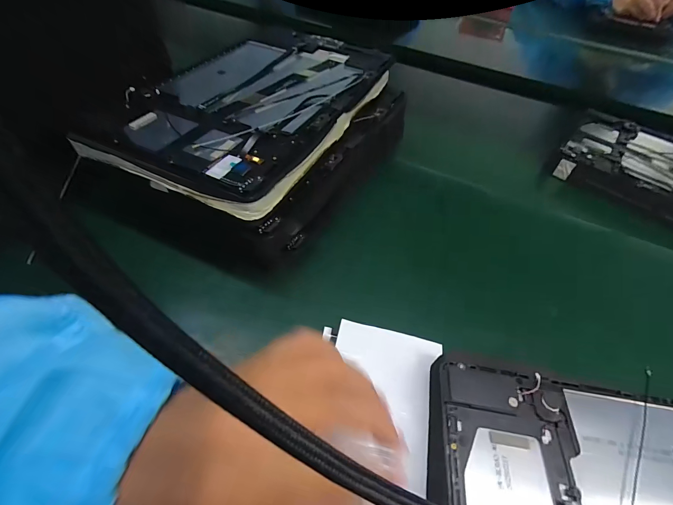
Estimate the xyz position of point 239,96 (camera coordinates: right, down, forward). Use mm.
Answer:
(-77, -124, 263)

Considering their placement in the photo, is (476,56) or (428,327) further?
(476,56)

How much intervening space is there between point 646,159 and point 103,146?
53.6 cm

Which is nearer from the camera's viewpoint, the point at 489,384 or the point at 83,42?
the point at 489,384

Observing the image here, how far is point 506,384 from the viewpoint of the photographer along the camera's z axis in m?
0.185

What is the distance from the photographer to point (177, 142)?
8.58 inches

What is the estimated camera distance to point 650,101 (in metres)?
0.929

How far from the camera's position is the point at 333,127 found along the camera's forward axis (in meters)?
0.253

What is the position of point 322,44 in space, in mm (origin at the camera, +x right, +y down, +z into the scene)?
(-14, -209, 331)

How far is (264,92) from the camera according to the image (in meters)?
0.269

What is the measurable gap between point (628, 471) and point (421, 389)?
10.4 centimetres

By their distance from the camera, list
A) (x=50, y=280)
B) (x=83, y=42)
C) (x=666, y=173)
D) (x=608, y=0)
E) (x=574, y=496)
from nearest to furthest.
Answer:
(x=574, y=496) < (x=83, y=42) < (x=50, y=280) < (x=666, y=173) < (x=608, y=0)

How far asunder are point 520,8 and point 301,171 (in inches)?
39.27

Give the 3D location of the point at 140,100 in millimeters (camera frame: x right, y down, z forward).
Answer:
(-147, -114, 248)

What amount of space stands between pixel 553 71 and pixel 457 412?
1.194m

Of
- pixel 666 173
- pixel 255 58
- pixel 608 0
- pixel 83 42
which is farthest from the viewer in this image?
pixel 608 0

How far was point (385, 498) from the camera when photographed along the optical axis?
0.076m

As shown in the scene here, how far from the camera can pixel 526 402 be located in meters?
0.180

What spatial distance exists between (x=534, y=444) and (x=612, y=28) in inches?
42.27

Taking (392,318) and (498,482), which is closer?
(498,482)

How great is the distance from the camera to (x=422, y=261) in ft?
0.916

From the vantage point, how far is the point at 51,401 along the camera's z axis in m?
0.122

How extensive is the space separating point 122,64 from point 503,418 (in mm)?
350
